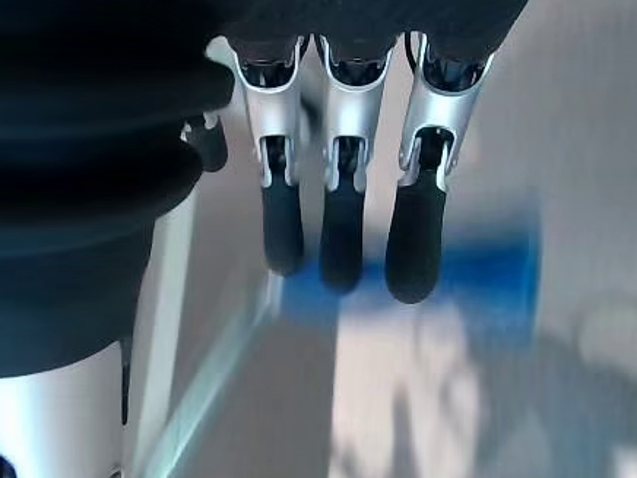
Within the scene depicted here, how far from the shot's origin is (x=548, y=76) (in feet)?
1.62

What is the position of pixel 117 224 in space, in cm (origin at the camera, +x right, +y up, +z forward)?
(-2.9, 0.2, 6.7)

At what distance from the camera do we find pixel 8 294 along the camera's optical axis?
2.67 inches

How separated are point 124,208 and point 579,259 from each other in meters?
0.47

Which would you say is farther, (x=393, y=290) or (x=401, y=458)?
(x=401, y=458)

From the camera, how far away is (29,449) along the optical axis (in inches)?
3.36

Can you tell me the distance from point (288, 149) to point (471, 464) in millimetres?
407

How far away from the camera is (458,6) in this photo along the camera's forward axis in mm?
89

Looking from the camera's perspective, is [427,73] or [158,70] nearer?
[158,70]

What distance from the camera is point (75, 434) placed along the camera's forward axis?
90 mm

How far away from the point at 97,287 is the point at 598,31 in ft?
1.84

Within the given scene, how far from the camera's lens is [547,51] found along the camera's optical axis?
502 millimetres

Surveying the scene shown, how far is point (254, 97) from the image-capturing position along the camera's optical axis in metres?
0.14

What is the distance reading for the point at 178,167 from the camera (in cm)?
7.2

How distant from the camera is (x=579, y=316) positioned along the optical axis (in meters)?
0.43

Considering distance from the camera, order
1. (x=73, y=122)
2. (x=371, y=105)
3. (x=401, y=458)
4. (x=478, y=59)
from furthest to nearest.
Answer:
(x=401, y=458) > (x=371, y=105) > (x=478, y=59) > (x=73, y=122)

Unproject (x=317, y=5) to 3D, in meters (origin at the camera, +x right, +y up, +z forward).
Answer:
(0.000, 0.039, 0.081)

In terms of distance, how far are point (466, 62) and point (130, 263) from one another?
0.297 ft

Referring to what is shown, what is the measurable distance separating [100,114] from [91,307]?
37mm

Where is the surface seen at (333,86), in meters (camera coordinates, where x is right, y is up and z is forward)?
(0.004, 0.045, 0.141)

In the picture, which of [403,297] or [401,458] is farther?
[401,458]

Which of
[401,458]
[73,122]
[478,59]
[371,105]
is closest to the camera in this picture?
[73,122]

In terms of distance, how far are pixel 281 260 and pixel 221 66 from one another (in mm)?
113
